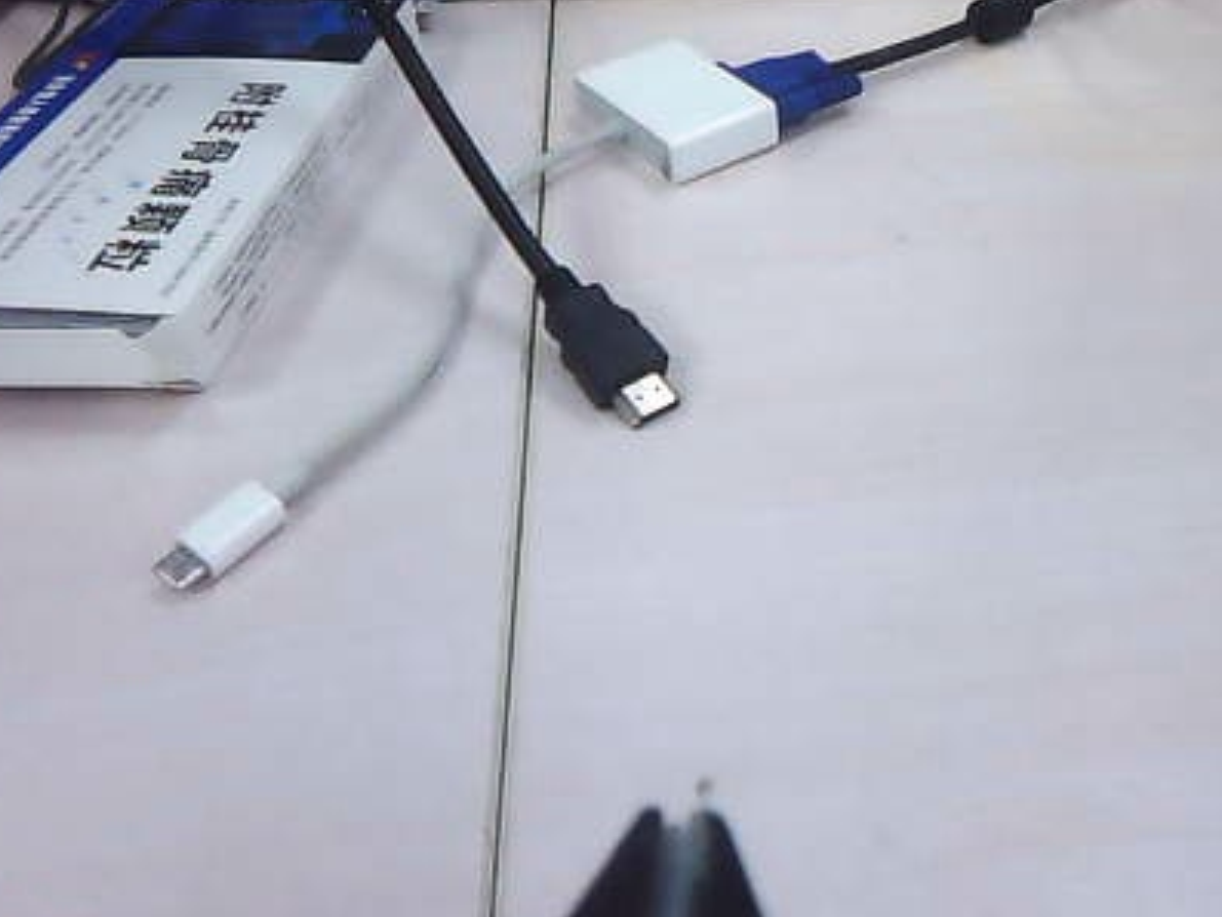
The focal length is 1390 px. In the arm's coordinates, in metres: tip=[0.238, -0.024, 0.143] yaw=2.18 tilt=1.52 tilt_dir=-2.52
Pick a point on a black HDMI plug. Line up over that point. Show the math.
Black HDMI plug: pixel (611, 358)
Going straight down, the gripper lands: below the picture
Gap right in the picture ≈ -0.048 m
Gap up in the picture ≈ 0.211 m
Picture right, in the arm's axes = (cos(yaw), sin(yaw)) = (cos(2.18), sin(2.18)) = (-0.572, 0.820)
Picture up, in the arm's axes = (-sin(yaw), cos(yaw)) = (-0.820, -0.572)
Move = gap right × picture right + gap up × picture up = -0.048 × (-0.572, 0.820) + 0.211 × (-0.820, -0.572) = (-0.146, -0.160) m
Goal = tip + move = (0.238, -0.024) + (-0.146, -0.160) = (0.092, -0.184) m
Length of the move = √((-0.146)² + (-0.160)²) = 0.217 m
Lined up already (within 0.02 m)? 0.217 ≥ 0.02, so no
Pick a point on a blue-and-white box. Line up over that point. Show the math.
Blue-and-white box: pixel (103, 189)
Going straight down, the gripper lands: below the picture
Gap right in the picture ≈ -0.190 m
Gap up in the picture ≈ 0.269 m
Picture right, in the arm's axes = (cos(yaw), sin(yaw)) = (cos(2.18), sin(2.18)) = (-0.572, 0.820)
Picture up, in the arm's axes = (-sin(yaw), cos(yaw)) = (-0.820, -0.572)
Move = gap right × picture right + gap up × picture up = -0.190 × (-0.572, 0.820) + 0.269 × (-0.820, -0.572) = (-0.112, -0.310) m
Goal = tip + move = (0.238, -0.024) + (-0.112, -0.310) = (0.126, -0.334) m
Length of the move = √((-0.112)² + (-0.310)²) = 0.330 m
Lined up already (within 0.02 m)? 0.330 ≥ 0.02, so no
